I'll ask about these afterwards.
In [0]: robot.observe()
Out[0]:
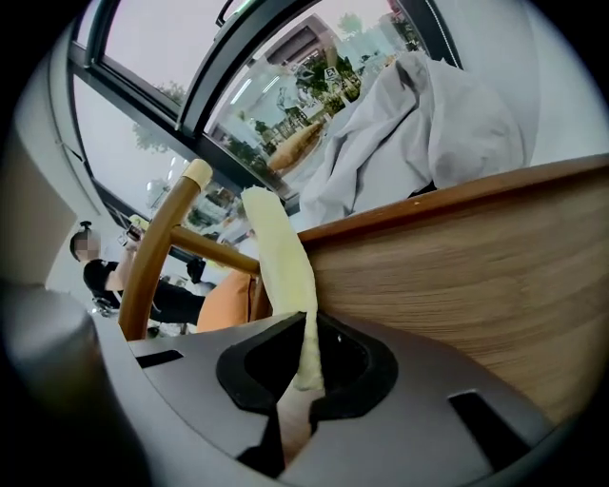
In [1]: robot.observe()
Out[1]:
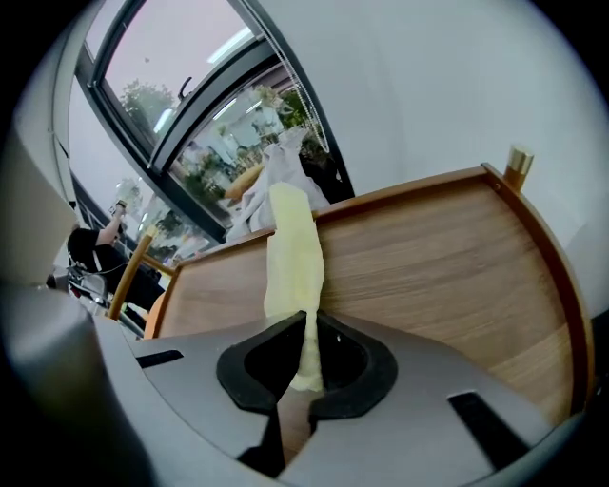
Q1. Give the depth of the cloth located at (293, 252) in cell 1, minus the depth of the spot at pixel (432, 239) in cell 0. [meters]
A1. 0.052 m

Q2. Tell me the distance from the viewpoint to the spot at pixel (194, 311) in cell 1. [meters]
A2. 0.187 m

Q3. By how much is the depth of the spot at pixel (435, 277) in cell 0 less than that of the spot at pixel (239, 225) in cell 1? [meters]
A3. 0.462 m

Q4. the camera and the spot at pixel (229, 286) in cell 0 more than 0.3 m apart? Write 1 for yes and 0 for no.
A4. 1

